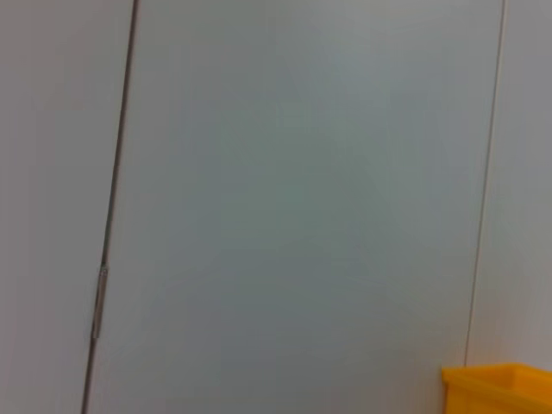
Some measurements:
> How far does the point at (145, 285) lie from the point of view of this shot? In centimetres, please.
About 36.6 centimetres
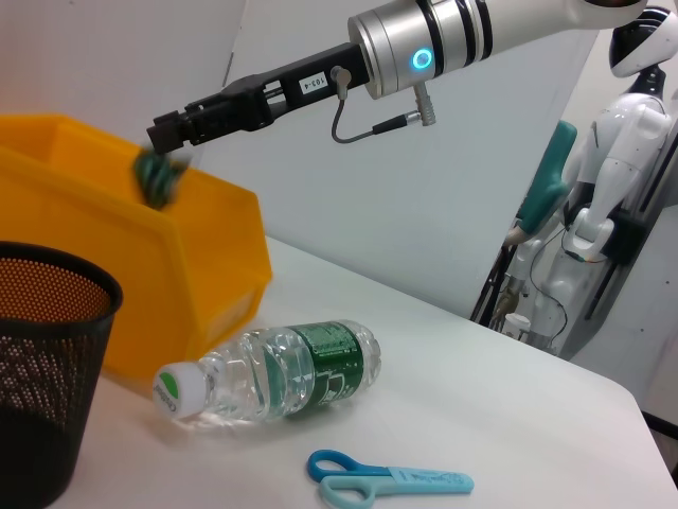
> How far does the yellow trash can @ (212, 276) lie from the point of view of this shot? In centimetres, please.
About 52.3 centimetres
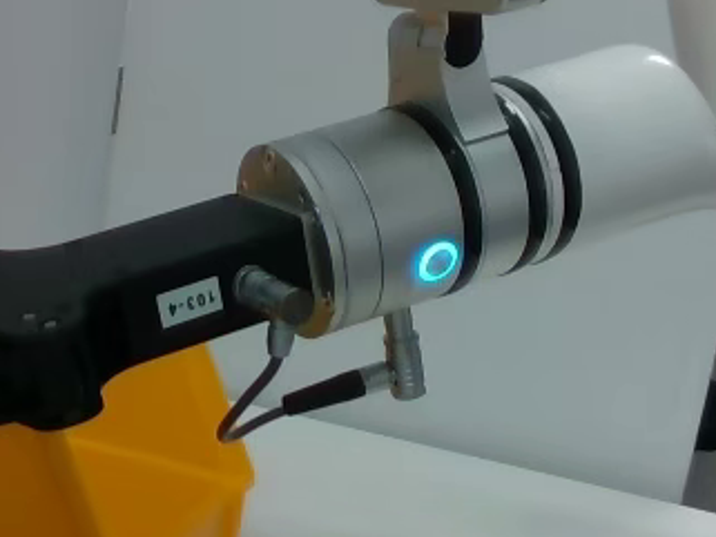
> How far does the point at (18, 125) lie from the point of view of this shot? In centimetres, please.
About 76.4 centimetres
